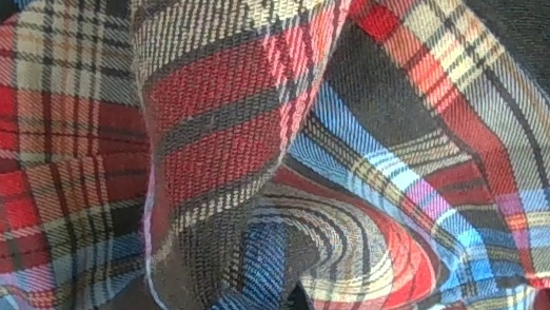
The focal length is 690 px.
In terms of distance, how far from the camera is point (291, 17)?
0.099m

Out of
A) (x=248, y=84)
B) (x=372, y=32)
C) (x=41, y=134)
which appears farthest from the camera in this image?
(x=41, y=134)

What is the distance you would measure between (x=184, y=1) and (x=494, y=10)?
93 mm

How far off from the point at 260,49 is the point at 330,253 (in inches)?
2.72

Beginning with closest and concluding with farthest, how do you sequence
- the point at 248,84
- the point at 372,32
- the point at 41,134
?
the point at 248,84 → the point at 372,32 → the point at 41,134

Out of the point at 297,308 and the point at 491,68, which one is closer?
the point at 297,308

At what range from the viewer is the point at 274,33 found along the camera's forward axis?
9.9 cm

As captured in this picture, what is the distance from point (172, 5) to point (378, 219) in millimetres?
94

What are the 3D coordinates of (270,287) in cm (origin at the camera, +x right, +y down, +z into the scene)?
(-0.1, 2.2, 11.4)

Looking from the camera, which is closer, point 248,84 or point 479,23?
point 248,84

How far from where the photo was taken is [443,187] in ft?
0.610

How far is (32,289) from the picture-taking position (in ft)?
0.667

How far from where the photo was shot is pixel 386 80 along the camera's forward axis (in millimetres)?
167

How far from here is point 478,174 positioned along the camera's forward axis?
7.24 inches

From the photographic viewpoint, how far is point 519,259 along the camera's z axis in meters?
0.204

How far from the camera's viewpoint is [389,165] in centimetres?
17.7

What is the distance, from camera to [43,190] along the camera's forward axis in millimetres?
195

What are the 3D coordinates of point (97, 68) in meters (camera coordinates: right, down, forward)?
(-0.048, -0.023, 0.186)

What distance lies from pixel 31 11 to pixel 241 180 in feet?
0.338

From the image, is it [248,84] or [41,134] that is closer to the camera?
[248,84]

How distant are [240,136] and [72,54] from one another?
0.097 metres

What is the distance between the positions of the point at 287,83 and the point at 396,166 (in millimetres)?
82

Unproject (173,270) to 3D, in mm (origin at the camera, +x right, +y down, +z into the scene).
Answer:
(-17, 19, 112)
